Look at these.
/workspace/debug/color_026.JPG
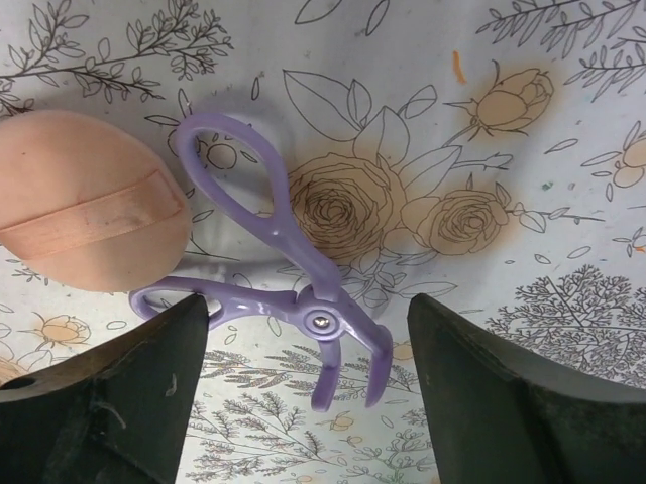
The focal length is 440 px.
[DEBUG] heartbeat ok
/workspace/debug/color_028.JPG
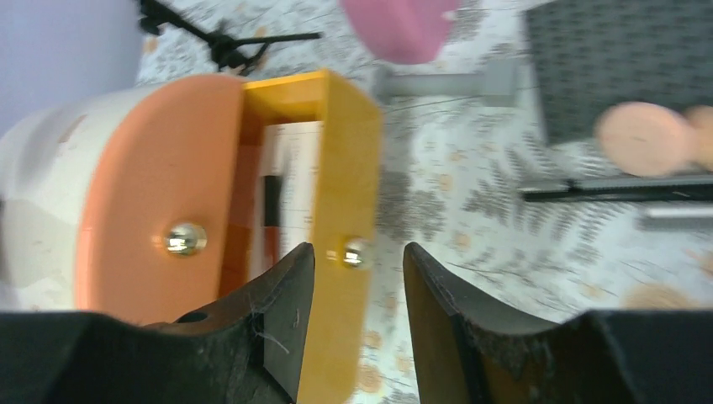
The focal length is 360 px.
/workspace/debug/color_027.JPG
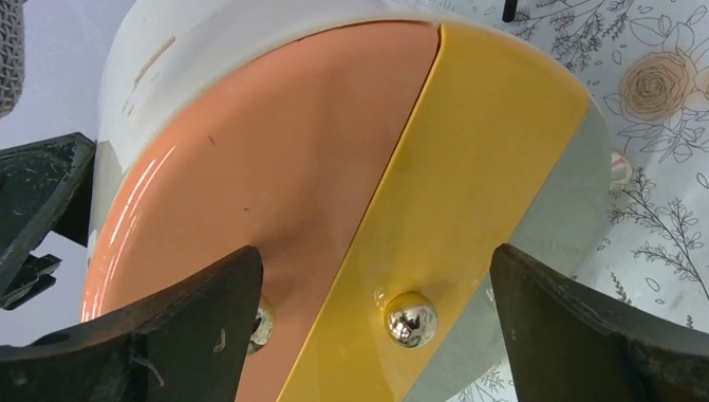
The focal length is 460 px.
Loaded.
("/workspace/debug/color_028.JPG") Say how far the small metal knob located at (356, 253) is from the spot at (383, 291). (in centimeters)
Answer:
~15.1 cm
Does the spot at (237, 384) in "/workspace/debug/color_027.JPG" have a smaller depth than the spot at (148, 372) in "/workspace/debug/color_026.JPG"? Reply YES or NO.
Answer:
NO
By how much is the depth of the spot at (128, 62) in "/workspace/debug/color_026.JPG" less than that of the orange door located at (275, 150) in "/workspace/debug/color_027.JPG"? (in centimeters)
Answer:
2.9 cm
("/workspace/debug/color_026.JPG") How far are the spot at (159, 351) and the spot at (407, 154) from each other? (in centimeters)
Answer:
~8.3 cm
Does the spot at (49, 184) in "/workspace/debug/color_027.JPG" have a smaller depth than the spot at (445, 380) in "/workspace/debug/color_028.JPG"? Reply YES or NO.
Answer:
NO
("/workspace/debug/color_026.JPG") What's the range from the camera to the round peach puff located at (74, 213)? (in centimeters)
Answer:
~11.5 cm
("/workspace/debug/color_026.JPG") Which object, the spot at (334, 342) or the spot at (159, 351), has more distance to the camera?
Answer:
The spot at (334, 342)
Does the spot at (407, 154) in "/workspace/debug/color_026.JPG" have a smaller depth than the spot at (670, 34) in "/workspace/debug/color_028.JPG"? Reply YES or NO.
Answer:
YES
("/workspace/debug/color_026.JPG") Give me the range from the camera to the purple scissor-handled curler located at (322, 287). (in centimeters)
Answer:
~13.0 cm
